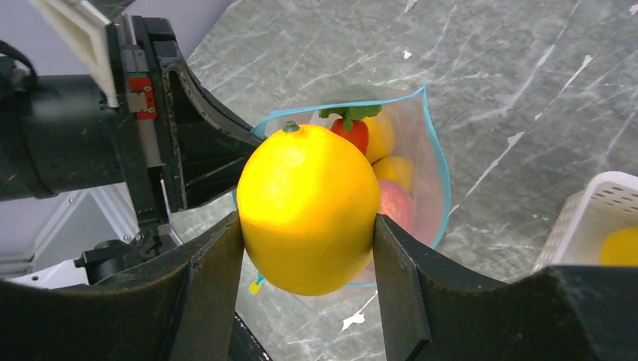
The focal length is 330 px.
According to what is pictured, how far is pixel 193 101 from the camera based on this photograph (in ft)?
0.523

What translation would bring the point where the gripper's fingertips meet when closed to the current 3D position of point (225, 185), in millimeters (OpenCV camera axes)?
(-62, -14, 72)

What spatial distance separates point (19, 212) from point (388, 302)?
29.28 inches

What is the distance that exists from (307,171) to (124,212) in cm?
56.8

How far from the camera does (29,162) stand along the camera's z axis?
14.2 cm

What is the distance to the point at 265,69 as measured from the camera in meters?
0.522

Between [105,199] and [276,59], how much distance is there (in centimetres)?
40.1

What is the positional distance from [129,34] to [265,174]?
0.110 m

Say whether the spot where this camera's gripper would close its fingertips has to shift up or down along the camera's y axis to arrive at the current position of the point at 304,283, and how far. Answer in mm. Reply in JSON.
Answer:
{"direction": "down", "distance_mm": 24}

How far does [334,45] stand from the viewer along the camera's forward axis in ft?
1.600

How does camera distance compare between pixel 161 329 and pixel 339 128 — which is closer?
pixel 161 329

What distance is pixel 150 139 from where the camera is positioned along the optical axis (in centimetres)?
15.1

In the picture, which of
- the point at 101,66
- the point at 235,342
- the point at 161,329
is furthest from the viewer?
the point at 235,342

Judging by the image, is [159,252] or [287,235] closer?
[287,235]

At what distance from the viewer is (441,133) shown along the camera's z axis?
0.415m

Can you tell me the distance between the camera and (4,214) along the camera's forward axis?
1.859ft

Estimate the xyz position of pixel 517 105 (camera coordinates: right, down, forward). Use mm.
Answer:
(233, -88, 390)

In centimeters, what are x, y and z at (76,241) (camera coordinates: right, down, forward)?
(-46.2, 11.7, 60.0)

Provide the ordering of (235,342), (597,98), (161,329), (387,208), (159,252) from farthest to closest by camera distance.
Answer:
(159,252)
(235,342)
(597,98)
(387,208)
(161,329)

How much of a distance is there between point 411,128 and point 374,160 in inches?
2.45

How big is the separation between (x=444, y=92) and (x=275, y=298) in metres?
0.359

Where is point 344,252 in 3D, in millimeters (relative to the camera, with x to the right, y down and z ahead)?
(8, 29, 131)

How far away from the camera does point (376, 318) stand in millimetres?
405

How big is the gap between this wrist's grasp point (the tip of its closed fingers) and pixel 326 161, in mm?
35

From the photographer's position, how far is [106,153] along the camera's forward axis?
0.155 metres

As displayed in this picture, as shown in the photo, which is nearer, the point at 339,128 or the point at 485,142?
the point at 339,128

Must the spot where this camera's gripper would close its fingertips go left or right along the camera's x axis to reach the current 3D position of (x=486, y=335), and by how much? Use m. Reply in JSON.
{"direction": "right", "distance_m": 0.031}
